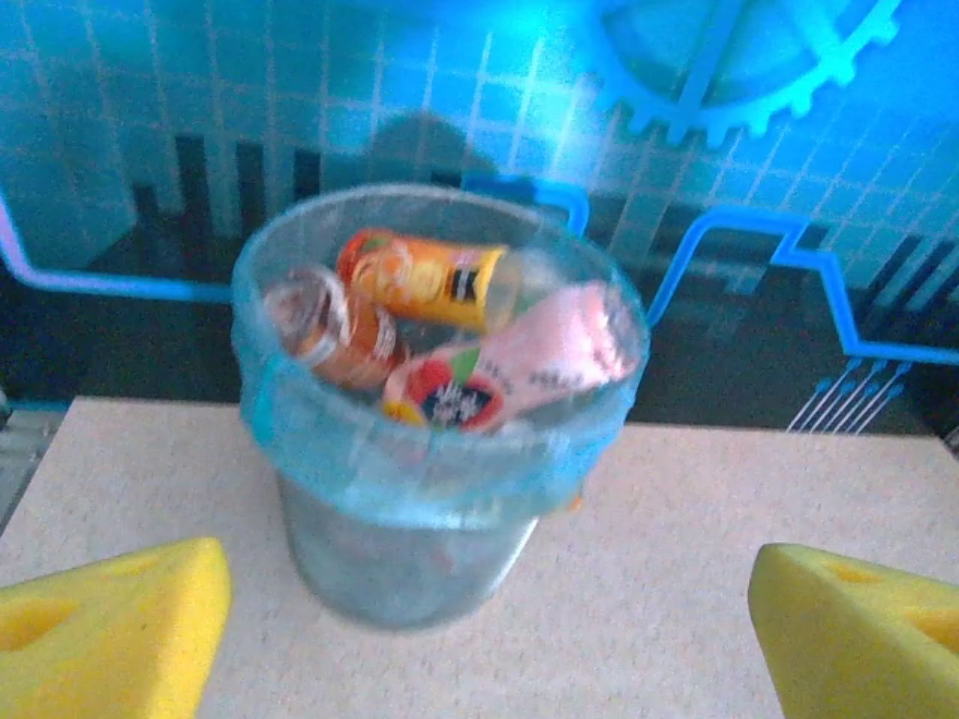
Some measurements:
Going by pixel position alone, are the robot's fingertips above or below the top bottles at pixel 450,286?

Below.

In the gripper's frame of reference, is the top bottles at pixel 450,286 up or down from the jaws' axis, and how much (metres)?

Down 0.063 m.

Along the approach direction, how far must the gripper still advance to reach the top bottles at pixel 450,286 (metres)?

0.304 m.

